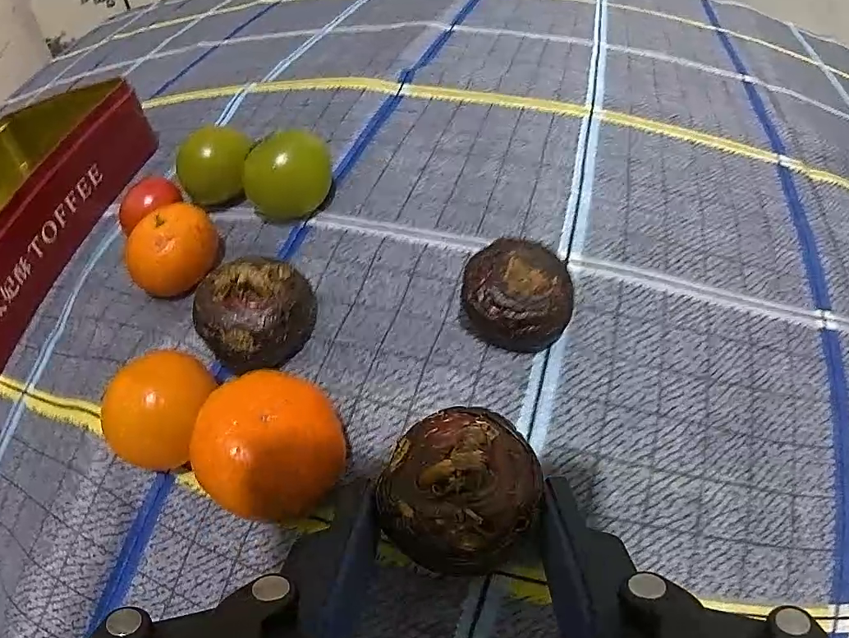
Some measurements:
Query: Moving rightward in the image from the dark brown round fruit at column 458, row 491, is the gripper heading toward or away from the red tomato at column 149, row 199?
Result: Away from
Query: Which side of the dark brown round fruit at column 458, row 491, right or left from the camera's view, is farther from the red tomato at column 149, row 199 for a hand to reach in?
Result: Right
